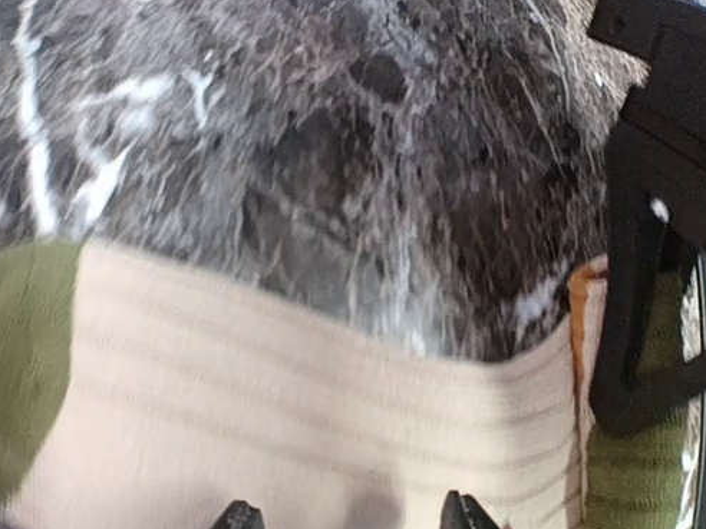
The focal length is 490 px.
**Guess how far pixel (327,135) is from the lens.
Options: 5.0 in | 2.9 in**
5.0 in

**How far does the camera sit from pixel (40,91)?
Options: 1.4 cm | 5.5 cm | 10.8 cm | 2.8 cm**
10.8 cm

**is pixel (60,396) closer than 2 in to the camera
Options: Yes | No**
No

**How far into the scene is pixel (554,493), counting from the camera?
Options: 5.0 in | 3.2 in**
5.0 in

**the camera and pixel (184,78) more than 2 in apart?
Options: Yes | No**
Yes

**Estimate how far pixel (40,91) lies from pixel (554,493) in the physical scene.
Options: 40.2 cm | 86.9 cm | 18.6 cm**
18.6 cm

